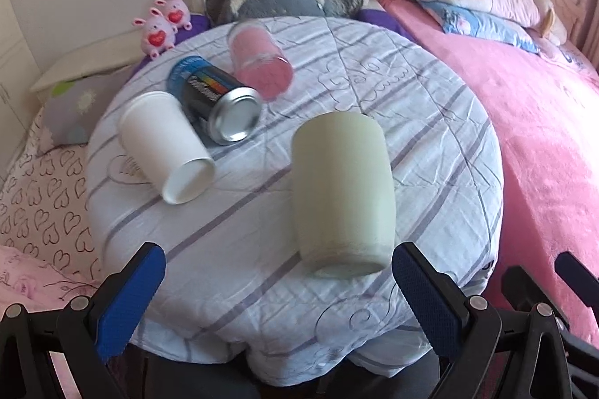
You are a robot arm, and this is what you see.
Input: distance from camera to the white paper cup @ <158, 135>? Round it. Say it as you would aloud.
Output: twenty-two centimetres
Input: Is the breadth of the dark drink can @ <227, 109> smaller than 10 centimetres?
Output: yes
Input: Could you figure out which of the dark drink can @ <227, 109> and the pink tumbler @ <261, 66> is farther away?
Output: the pink tumbler
